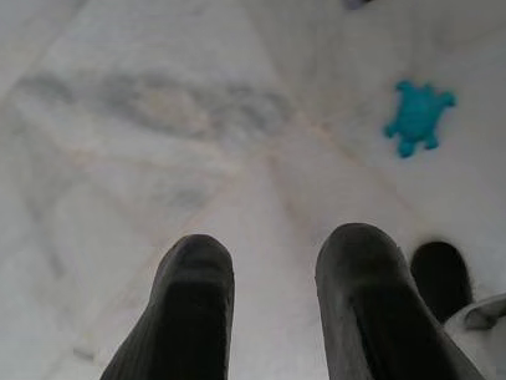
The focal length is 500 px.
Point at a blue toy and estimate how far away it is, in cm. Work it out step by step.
Position in the image: (420, 107)
Edges: (401, 155), (430, 85)
Size in the image = sqrt((430 - 401)^2 + (155 - 85)^2) = 76 px
True size ≈ 9.1 cm
Depth = focal length * true size / size in the image = 500 * 9.1 / 76 = 59.9 cm
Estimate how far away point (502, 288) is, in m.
0.602
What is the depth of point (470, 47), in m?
0.610
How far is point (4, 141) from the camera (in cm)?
71.1
